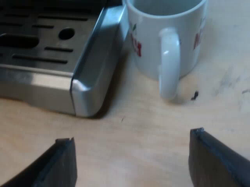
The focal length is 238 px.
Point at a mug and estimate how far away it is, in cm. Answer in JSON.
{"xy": [168, 35], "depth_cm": 21.7}
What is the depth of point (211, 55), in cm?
30.4
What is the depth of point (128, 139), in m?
0.26
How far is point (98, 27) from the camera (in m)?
0.27
